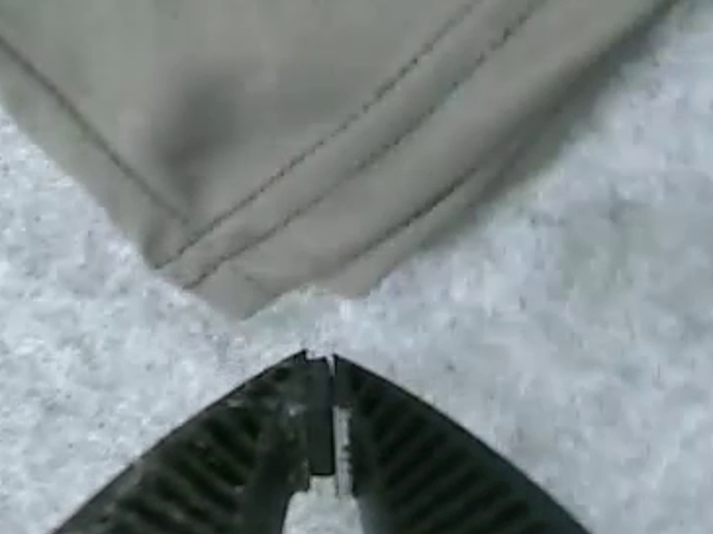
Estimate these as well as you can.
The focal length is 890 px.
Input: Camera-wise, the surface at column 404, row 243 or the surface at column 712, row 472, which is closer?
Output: That would be the surface at column 404, row 243.
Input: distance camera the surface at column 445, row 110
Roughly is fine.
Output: Roughly 6 in from the viewpoint.
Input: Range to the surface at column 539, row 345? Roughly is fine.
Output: Roughly 7 in.
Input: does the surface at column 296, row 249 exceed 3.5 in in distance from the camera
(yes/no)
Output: yes
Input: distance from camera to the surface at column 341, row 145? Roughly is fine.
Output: Looks like 6 in.
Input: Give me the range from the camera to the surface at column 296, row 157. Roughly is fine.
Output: Roughly 6 in.
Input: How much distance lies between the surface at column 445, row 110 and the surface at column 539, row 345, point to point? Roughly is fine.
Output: Somewhere around 2 in.
